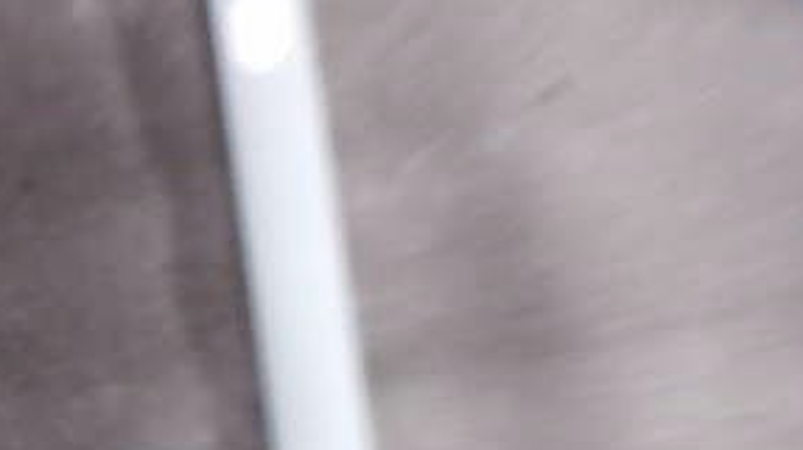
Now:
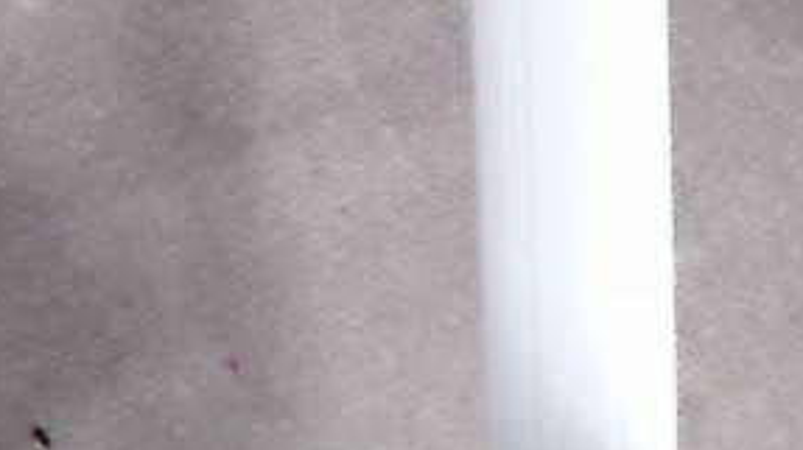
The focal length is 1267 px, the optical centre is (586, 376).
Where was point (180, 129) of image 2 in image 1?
[610, 299]
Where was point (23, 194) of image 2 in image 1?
[453, 329]
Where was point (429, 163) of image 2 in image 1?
out of view
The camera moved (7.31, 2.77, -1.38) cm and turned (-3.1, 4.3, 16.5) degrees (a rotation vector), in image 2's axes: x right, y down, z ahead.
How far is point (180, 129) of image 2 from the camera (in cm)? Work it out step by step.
In image 1: (610, 299)
Lens distortion: small
Without the rotation = (610, 299) rotated by (3.1, -4.3, -16.5) degrees = (483, 241)
Shift in x = 483 − 180 = 303 px
Pixels from centre = 483 − 586 = -103 px
Depth = (focal length × move right − pixels from centre × move ahead) / shift = (1267 × 7.31 − (-103) × (-1.38)) / 303 = (9261.77 − 142.14) / 303 = 9119.63 / 303 = 30.1 cm
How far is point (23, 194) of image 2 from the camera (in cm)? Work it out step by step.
In image 1: (453, 329)
Lens distortion: small
Without the rotation = (453, 329) rotated by (3.1, -4.3, -16.5) degrees = (339, 314)
Shift in x = 339 − 23 = 316 px
Pixels from centre = 339 − 586 = -247 px
Depth = (focal length × move right − pixels from centre × move ahead) / shift = (1267 × 7.31 − (-247) × (-1.38)) / 316 = (9261.77 − 340.86) / 316 = 8920.91 / 316 = 28.2 cm
